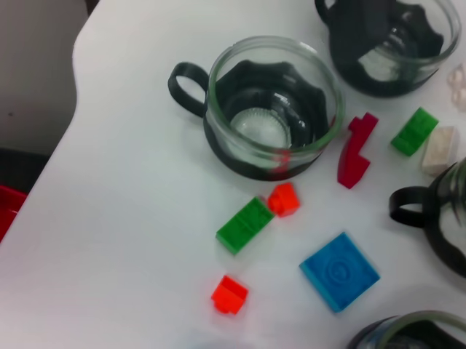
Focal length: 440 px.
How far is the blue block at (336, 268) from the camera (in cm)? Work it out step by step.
Physical size ≈ 3.2 cm
Edges: (321, 249), (358, 296)
Size in the image = √((358 − 321)² + (296 − 249)²) = 60 px
Depth = focal length × physical size ÷ size in the image = 440 × 3.2 ÷ 60 = 23.5 cm
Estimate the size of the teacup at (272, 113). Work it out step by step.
Physical size ≈ 7.8 cm
Edges: (225, 49), (310, 163)
Size in the image = √((310 − 225)² + (163 − 49)²) = 142 px
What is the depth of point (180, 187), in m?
0.26
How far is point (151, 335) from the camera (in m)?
0.23
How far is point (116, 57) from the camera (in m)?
0.29
